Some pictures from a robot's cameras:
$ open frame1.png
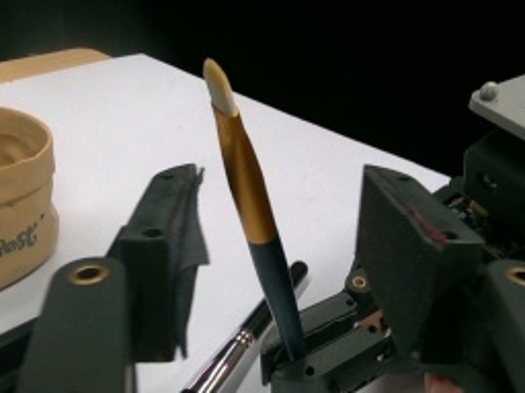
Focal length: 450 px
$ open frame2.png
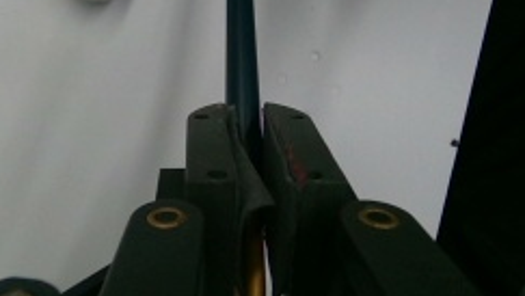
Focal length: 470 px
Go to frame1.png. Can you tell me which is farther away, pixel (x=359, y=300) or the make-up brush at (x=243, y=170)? That's pixel (x=359, y=300).
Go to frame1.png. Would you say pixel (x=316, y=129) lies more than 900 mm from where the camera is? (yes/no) no
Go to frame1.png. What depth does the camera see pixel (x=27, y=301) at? About 232 mm from the camera.
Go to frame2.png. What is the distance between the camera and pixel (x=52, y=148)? About 154 mm.
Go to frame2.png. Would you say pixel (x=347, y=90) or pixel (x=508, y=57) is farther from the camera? It would be pixel (x=508, y=57).
